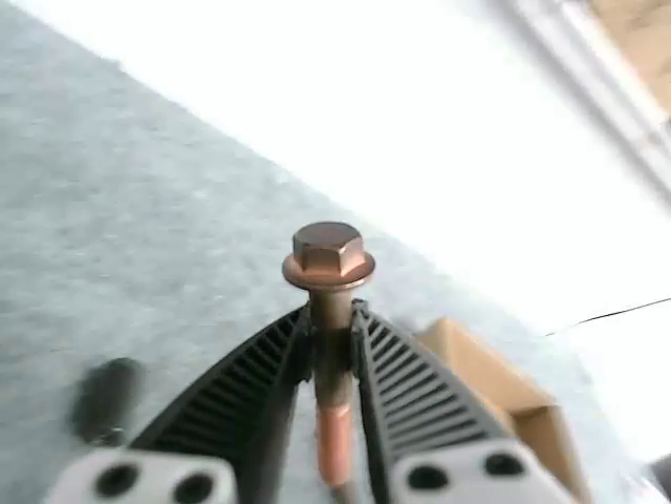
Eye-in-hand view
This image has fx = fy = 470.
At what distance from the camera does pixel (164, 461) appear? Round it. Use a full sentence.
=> From the lens, pixel (164, 461) is about 0.08 m away.
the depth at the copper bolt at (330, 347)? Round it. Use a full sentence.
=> The image puts the copper bolt at (330, 347) at a depth of 0.12 m.
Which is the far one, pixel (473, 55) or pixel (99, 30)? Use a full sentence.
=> Depth comparison of pixel (473, 55) and pixel (99, 30): the farther is pixel (473, 55).
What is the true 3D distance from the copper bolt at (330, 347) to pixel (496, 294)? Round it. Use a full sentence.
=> Measured point to point, the copper bolt at (330, 347) and pixel (496, 294) are 0.58 m apart.
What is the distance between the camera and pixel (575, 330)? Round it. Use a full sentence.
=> In camera coordinates, pixel (575, 330) has a depth of 0.72 m.
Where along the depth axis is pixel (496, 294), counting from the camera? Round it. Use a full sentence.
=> The z-distance from the camera to pixel (496, 294) is 0.65 m.
